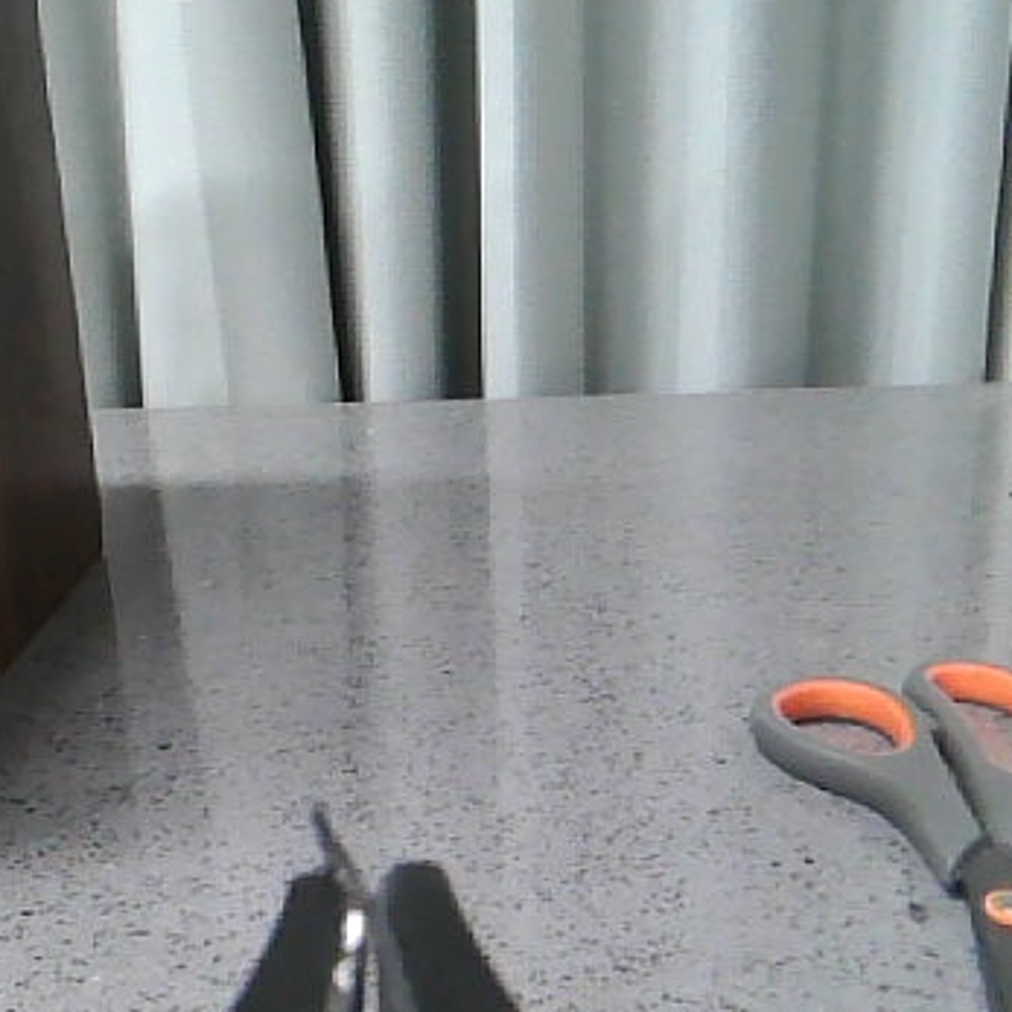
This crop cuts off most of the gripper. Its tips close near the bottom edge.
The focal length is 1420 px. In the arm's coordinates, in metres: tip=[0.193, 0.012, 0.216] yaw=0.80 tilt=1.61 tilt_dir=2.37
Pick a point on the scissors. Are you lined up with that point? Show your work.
Scissors: pixel (1001, 899)
Spot straight below the gripper: below the picture
Gap right in the picture ≈ 0.119 m
Gap up in the picture ≈ 0.147 m
Picture right, in the arm's axes = (cos(yaw), sin(yaw)) = (cos(0.80), sin(0.80)) = (0.697, 0.717)
Picture up, in the arm's axes = (-sin(yaw), cos(yaw)) = (-0.717, 0.697)
Move = gap right × picture right + gap up × picture up = 0.119 × (0.697, 0.717) + 0.147 × (-0.717, 0.697) = (-0.022, 0.188) m
Target = tip + move = (0.193, 0.012) + (-0.022, 0.188) = (0.171, 0.200) m
Length of the move = √((-0.022)² + 0.188²) = 0.189 m
Lined up (within 0.02 m)? 0.189 ≥ 0.02, so no
